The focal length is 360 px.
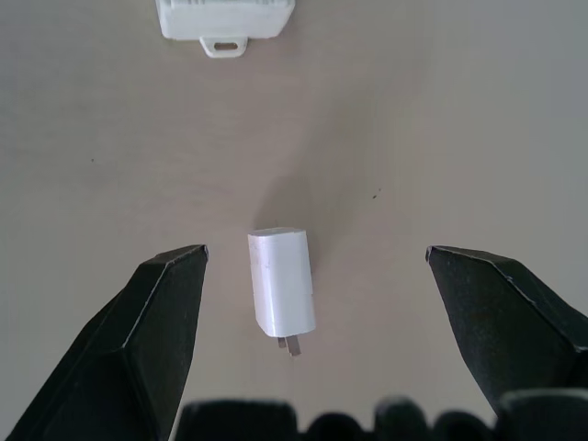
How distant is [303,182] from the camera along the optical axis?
0.199m

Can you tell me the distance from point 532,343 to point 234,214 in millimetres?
145

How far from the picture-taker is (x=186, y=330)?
0.279ft

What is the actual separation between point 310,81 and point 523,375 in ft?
0.546

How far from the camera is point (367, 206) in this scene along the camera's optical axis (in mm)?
208

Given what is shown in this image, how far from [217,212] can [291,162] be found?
1.89 inches

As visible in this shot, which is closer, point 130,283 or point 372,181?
point 130,283

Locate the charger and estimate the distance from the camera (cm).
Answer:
(281,281), 16.3 cm

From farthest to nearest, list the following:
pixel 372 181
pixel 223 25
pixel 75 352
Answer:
1. pixel 372 181
2. pixel 223 25
3. pixel 75 352

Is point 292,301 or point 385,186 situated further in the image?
point 385,186

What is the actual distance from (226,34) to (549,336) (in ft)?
0.506

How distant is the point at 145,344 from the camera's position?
0.064 meters

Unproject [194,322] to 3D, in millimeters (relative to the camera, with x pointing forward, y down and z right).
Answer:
(94, 27, -25)

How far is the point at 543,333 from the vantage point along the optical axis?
0.063 m

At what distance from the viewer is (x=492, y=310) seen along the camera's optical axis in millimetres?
76

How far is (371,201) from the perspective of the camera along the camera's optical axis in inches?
8.21

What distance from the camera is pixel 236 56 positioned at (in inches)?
6.97

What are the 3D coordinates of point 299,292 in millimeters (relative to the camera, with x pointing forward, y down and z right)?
(165, 33, 4)
